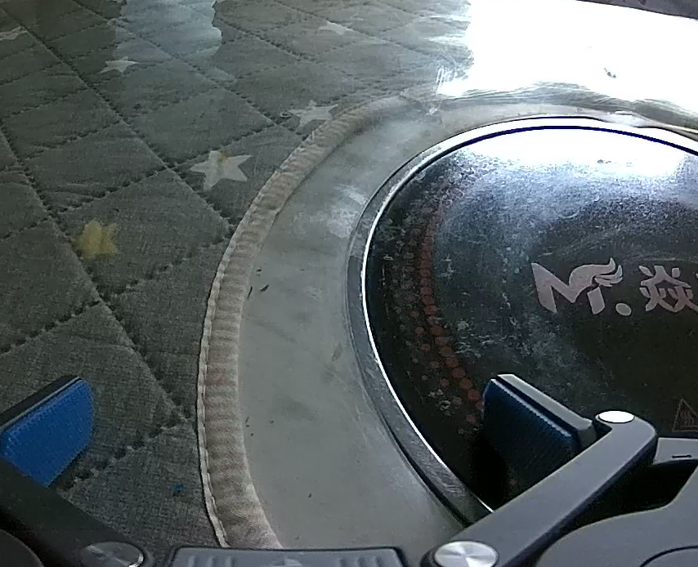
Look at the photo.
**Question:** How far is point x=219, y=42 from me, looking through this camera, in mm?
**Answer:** 350 millimetres

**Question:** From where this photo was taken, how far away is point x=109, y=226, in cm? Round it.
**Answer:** 21 centimetres

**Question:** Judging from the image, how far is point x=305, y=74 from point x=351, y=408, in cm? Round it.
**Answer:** 21 centimetres

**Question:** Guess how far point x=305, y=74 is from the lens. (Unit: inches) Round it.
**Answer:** 12 inches

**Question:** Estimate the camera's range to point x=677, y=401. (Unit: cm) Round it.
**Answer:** 17 centimetres

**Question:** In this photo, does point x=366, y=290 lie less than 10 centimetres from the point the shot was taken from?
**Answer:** No

